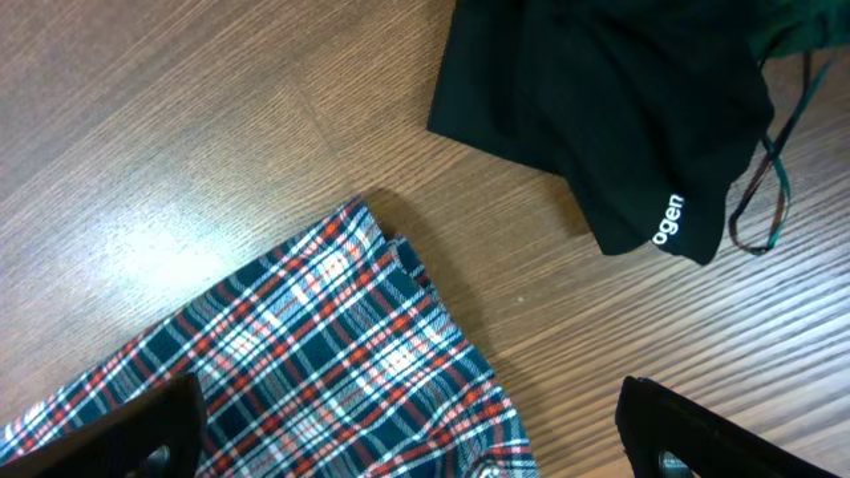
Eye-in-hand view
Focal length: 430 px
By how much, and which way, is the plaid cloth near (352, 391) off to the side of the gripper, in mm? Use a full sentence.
Laterally, the plaid cloth near (352, 391) lies away from the gripper tips by 46 mm left.
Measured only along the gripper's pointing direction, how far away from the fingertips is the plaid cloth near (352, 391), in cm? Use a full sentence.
Ignoring sideways offset, the plaid cloth near (352, 391) is ahead of the fingertips along the approach axis by 14.5 cm.
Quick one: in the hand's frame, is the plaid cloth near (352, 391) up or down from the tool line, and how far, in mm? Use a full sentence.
The up/down move of the end effector in its own frame that lines it up with the plaid cloth near (352, 391) is 139 mm down.
